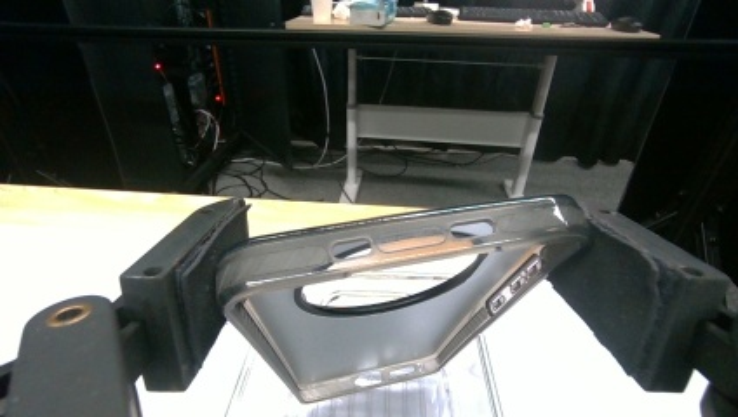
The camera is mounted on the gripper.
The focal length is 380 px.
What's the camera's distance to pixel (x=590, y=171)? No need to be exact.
7 feet

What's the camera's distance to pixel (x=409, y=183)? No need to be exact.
6 feet

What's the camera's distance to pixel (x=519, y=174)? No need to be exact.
5 feet

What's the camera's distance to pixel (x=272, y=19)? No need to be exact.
5 feet

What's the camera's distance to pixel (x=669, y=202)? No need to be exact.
4 feet

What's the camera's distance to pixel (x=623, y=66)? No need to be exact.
6 feet

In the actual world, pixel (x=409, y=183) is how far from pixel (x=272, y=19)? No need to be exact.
3 feet

